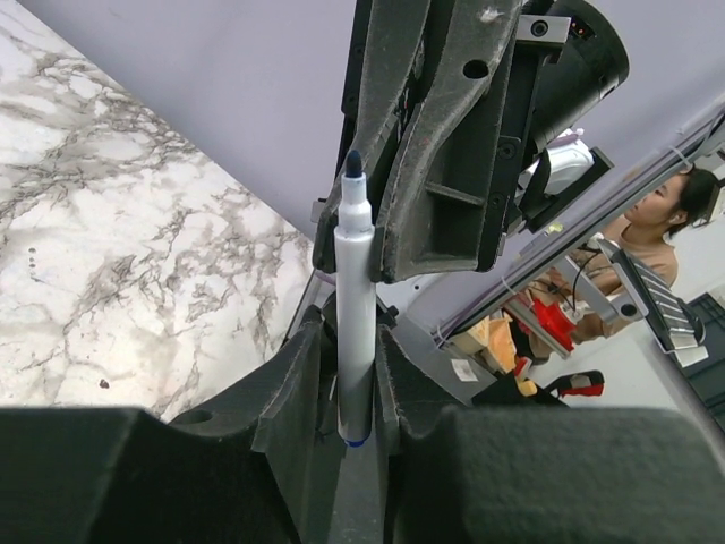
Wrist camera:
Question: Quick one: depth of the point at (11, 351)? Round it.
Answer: Roughly 36 cm from the viewpoint.

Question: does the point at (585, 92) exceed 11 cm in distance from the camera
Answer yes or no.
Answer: Yes

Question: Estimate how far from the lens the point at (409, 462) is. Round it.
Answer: Maybe 5 cm.

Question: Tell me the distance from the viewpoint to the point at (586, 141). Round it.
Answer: Somewhere near 70 cm.

